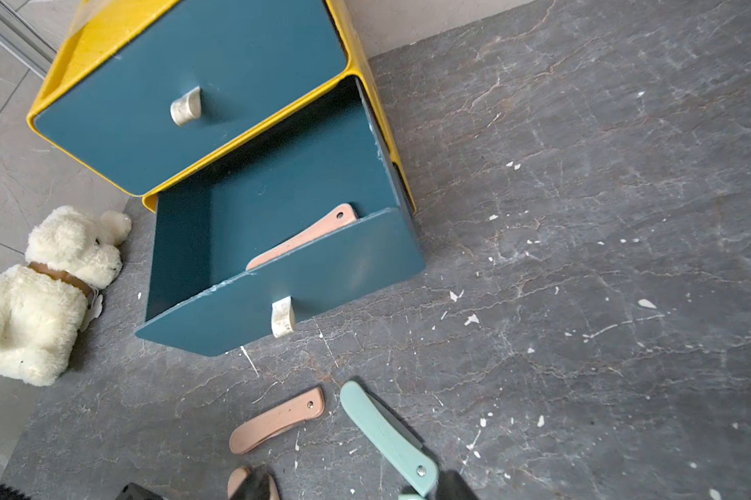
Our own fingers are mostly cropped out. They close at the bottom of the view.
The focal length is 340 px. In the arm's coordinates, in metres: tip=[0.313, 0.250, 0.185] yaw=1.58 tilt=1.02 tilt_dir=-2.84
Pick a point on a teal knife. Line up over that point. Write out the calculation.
Teal knife: at (380, 425)
Spot straight below the gripper: (462, 486)
Gap right in the image ≈ -0.056 m
Gap up in the image ≈ 0.038 m
Image right, in the arm's axes = (cos(yaw), sin(yaw)) = (cos(1.58), sin(1.58)) = (-0.009, 1.000)
Image up, in the arm's axes = (-sin(yaw), cos(yaw)) = (-1.000, -0.009)
Move = gap right * image right + gap up * image up = -0.056 * (-0.009, 1.000) + 0.038 * (-1.000, -0.009) = (-0.037, -0.056) m
Target = tip + move = (0.313, 0.250) + (-0.037, -0.056) = (0.276, 0.194) m
Length of the move = sqrt((-0.037)^2 + (-0.056)^2) = 0.067 m
Lined up to begin with (within 0.02 m)? 0.067 >= 0.02, so no
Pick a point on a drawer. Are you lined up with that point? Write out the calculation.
Drawer: at (248, 43)
Spot straight below the gripper: (462, 486)
Gap right in the image ≈ -0.055 m
Gap up in the image ≈ 0.198 m
Image right, in the arm's axes = (cos(yaw), sin(yaw)) = (cos(1.58), sin(1.58)) = (-0.009, 1.000)
Image up, in the arm's axes = (-sin(yaw), cos(yaw)) = (-1.000, -0.009)
Move = gap right * image right + gap up * image up = -0.055 * (-0.009, 1.000) + 0.198 * (-1.000, -0.009) = (-0.198, -0.057) m
Target = tip + move = (0.313, 0.250) + (-0.198, -0.057) = (0.115, 0.193) m
Length of the move = sqrt((-0.198)^2 + (-0.057)^2) = 0.206 m
Lined up (within 0.02 m)? 0.206 >= 0.02, so no
